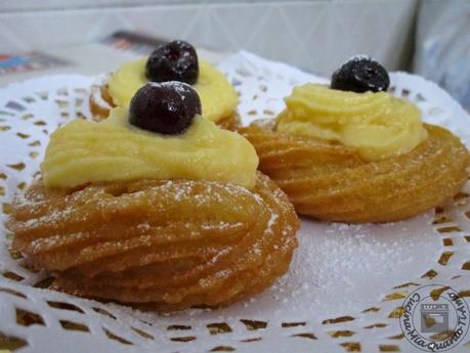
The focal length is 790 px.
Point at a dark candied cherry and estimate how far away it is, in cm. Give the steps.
Location: (165, 107)
Edge pixels: (129, 112), (200, 103)
Size in pixels = √((200 − 129)² + (112 − 103)²) = 72 px
True size ≈ 2.2 cm
Depth = focal length × true size / size in pixels = 790 × 2.2 / 72 = 24.1 cm
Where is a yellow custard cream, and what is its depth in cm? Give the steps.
Location: (145, 155)
Edge pixels: (47, 152), (256, 157)
Size in pixels = √((256 − 47)² + (157 − 152)²) = 209 px
True size ≈ 6.3 cm
Depth = focal length × true size / size in pixels = 790 × 6.3 / 209 = 23.8 cm
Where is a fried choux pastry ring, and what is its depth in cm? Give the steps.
Location: (156, 209)
Edge pixels: (16, 199), (297, 225)
Size in pixels = √((297 − 16)² + (225 − 199)²) = 282 px
True size ≈ 8.3 cm
Depth = focal length × true size / size in pixels = 790 × 8.3 / 282 = 23.3 cm
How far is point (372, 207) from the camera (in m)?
0.284
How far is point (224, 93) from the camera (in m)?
0.325
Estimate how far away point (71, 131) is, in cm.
25.0
